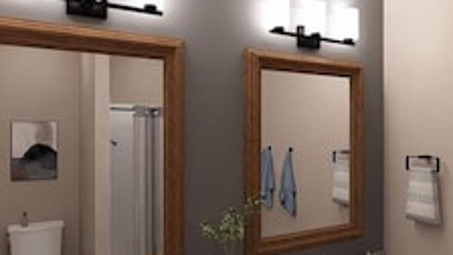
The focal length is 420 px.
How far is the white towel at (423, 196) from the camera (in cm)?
232.8
